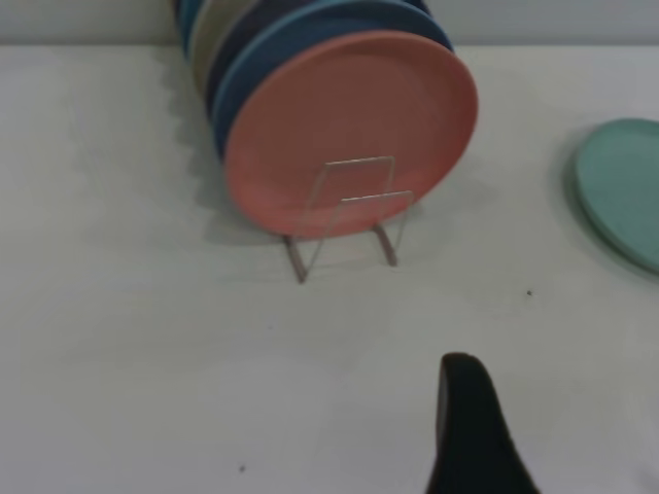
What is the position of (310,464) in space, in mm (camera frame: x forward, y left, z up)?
(443, 18, -147)

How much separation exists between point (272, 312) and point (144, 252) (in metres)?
0.115

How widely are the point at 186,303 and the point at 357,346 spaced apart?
13.9 centimetres

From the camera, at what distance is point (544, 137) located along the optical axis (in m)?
0.685

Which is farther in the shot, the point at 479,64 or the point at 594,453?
the point at 479,64

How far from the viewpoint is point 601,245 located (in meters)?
0.612

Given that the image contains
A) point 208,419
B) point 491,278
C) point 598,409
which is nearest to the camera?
point 208,419

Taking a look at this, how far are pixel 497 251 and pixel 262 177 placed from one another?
235mm

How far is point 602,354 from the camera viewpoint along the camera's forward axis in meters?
0.540

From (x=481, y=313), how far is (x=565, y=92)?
33.7cm

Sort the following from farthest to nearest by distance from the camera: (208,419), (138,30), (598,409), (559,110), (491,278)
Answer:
(559,110) > (138,30) > (491,278) > (598,409) > (208,419)

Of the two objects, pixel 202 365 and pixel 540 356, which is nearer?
pixel 202 365

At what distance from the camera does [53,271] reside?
1.605 feet

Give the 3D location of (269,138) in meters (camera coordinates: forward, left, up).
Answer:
(0.463, 0.049, 0.085)

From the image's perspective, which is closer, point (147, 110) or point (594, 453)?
point (594, 453)

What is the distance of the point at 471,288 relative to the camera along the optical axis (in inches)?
21.86

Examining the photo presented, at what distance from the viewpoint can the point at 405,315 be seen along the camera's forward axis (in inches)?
20.72

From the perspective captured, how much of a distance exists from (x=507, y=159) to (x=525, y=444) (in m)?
0.301

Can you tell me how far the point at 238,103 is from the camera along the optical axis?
0.444m

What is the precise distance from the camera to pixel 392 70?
0.448 m

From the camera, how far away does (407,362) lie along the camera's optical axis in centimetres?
50.2

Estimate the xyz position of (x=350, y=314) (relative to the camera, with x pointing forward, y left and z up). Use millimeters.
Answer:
(517, -11, -49)

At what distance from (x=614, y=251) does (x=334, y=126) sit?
31.5 cm
